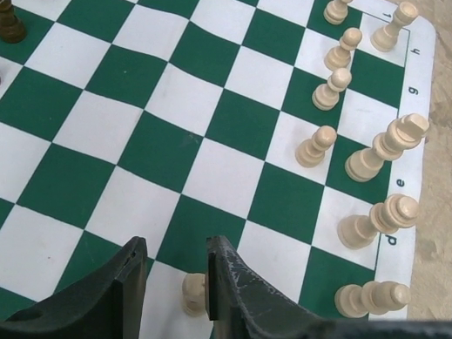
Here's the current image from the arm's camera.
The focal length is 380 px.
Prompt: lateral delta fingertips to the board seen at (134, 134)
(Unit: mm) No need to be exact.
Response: 28 to the left

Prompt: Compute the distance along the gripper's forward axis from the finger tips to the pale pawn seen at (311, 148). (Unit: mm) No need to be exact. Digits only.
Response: 71

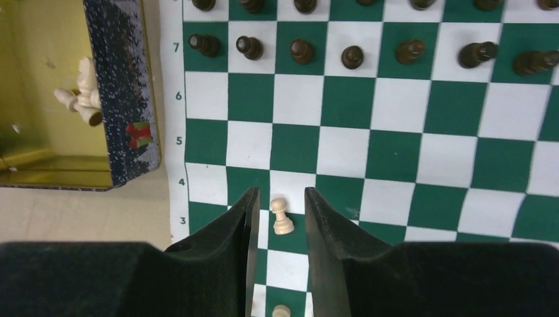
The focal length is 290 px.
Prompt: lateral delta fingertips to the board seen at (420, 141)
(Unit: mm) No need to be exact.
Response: 100 to the right

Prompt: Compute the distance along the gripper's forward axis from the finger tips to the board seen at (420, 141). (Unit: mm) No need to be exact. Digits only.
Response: 60

